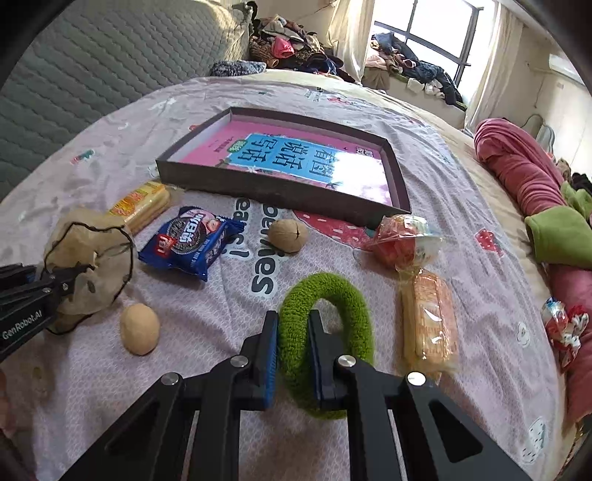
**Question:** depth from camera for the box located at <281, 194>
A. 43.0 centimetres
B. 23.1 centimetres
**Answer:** B

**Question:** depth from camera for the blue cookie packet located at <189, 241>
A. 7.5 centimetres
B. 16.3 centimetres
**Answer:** B

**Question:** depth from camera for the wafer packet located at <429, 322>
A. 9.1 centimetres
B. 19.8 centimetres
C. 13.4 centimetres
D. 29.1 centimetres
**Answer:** C

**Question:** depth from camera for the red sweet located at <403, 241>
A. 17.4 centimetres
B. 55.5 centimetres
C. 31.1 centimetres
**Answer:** A

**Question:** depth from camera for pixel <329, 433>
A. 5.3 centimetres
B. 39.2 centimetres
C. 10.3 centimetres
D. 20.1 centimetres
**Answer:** C

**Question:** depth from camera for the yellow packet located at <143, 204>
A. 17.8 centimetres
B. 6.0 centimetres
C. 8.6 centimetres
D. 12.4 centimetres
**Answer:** A

